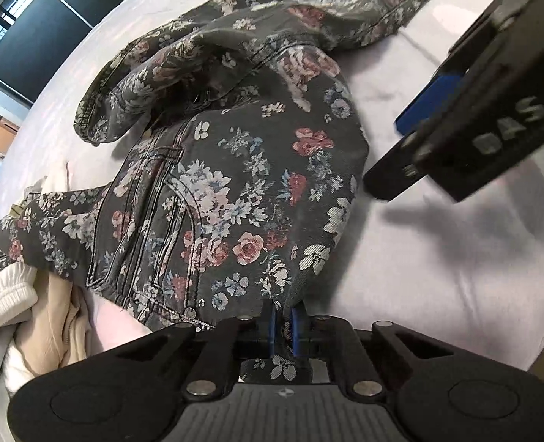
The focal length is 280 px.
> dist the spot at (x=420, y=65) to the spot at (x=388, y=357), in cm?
22.4 cm.
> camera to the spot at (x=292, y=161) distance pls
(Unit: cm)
16.8 cm.
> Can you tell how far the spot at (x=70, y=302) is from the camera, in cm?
22.3 cm.
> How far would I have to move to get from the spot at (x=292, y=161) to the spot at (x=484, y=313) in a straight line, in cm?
14.5 cm.
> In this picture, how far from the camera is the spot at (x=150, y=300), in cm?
19.3 cm.
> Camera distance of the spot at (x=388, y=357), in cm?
7.2 cm.
